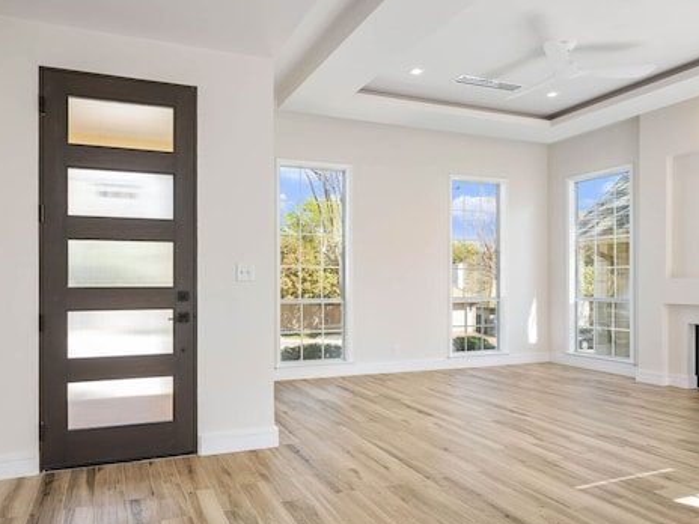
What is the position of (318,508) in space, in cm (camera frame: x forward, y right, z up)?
(263, -17, -134)

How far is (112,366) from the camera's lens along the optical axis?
3.13 metres

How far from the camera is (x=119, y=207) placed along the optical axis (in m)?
3.23

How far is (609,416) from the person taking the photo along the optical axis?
4652 millimetres

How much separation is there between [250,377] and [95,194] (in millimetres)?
1669

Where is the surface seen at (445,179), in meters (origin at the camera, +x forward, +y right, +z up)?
(7.14, 1.32, 1.15)

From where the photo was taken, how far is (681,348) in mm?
6128

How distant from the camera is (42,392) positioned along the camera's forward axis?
295 centimetres

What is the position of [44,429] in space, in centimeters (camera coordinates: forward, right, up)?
(293, -194, -107)

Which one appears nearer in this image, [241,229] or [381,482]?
[381,482]

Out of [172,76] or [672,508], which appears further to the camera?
[172,76]

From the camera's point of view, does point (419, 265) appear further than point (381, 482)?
Yes

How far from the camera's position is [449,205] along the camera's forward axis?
7.15 meters

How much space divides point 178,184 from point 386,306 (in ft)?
12.6

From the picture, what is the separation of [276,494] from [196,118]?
2.54m

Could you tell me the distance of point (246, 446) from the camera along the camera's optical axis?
11.5ft

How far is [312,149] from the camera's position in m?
6.26

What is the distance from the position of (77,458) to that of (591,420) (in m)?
4.14

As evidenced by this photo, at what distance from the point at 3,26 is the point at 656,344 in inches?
281

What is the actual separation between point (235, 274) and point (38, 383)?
1456 millimetres

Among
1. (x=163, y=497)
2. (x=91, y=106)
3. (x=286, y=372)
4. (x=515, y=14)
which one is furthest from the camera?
(x=286, y=372)

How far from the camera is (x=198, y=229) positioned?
3.43 meters

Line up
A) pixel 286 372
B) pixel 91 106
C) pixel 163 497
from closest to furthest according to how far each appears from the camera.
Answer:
pixel 163 497 < pixel 91 106 < pixel 286 372
